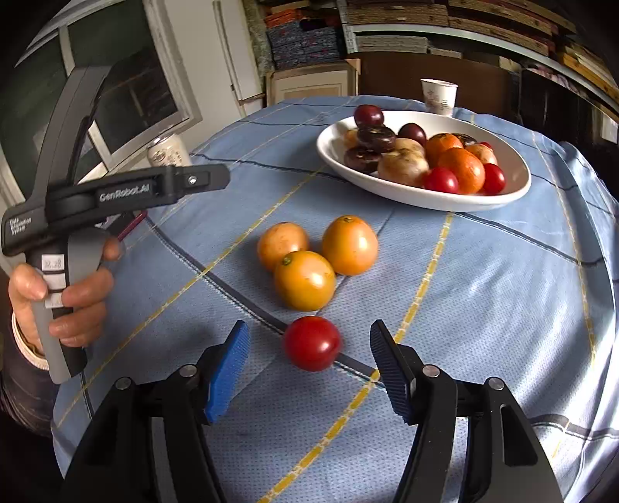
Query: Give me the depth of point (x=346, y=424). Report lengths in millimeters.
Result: 103
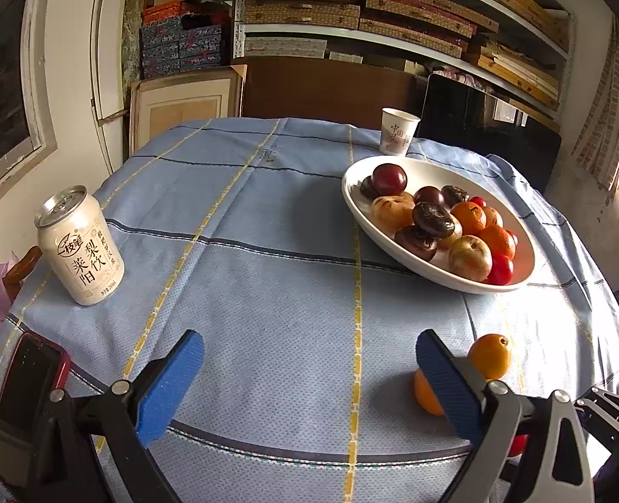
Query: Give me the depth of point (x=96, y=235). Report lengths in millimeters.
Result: 153
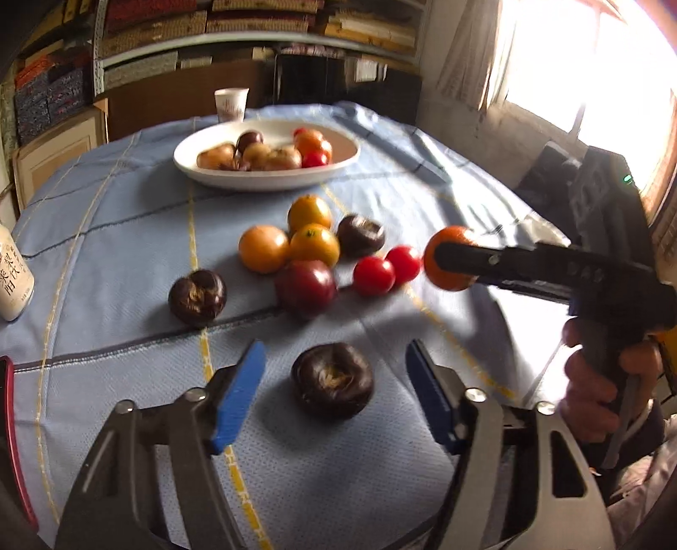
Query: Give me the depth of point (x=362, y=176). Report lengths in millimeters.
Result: 345
